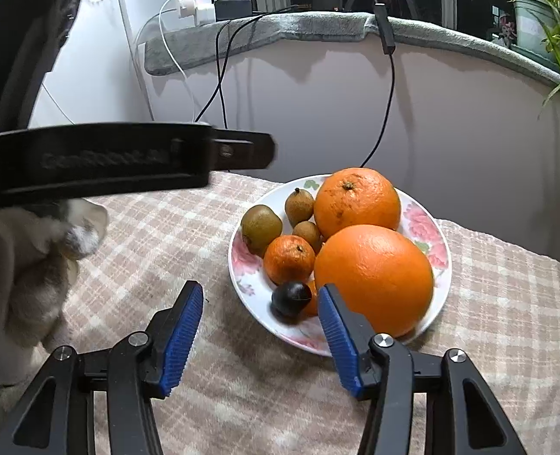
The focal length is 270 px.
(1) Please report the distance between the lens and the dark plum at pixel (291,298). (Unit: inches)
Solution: 6.4 in
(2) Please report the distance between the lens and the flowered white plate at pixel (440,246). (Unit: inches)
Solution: 7.4 in
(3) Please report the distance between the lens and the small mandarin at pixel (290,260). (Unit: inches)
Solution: 7.3 in
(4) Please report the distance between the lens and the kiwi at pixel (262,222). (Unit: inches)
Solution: 7.8 in
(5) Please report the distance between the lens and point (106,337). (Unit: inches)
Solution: 7.0 in
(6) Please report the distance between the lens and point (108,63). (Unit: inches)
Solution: 14.4 in
